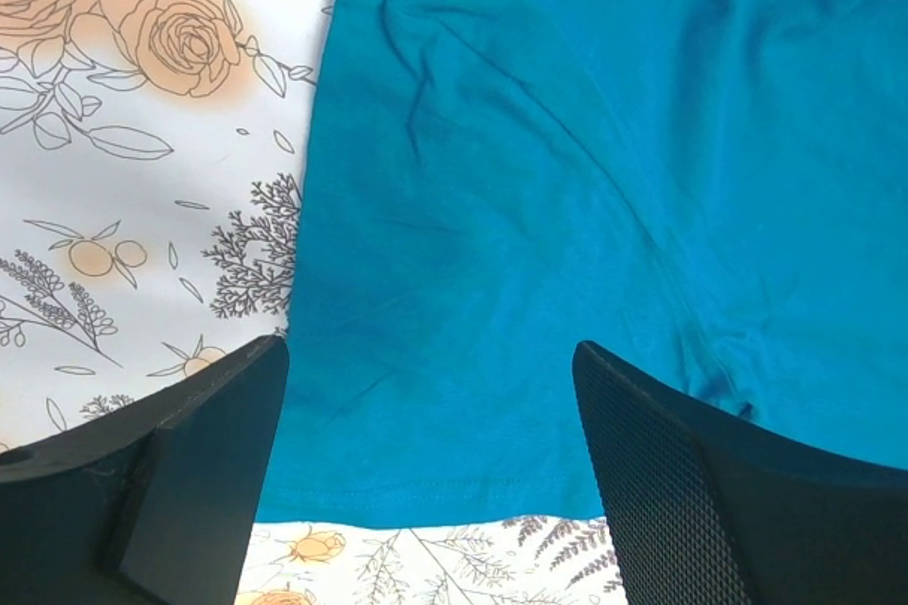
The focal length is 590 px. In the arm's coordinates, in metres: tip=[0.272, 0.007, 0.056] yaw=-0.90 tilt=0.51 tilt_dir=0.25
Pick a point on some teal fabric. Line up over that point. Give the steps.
Teal fabric: pixel (626, 133)
Going straight down, the gripper lands at: (396, 284)
Error right in the picture ≈ 0.072 m
Error up in the picture ≈ 0.046 m
Picture right, in the arm's axes = (cos(yaw), sin(yaw)) = (cos(-0.90), sin(-0.90)) = (0.622, -0.783)
Picture up, in the arm's axes = (-sin(yaw), cos(yaw)) = (0.783, 0.622)
Move = error right × picture right + error up × picture up = 0.072 × (0.622, -0.783) + 0.046 × (0.783, 0.622) = (0.081, -0.028) m
Goal = tip + move = (0.272, 0.007) + (0.081, -0.028) = (0.353, -0.021) m
Length of the move = √(0.081² + (-0.028)²) = 0.086 m
Already lined up (within 0.02 m)? 0.086 ≥ 0.02, so no
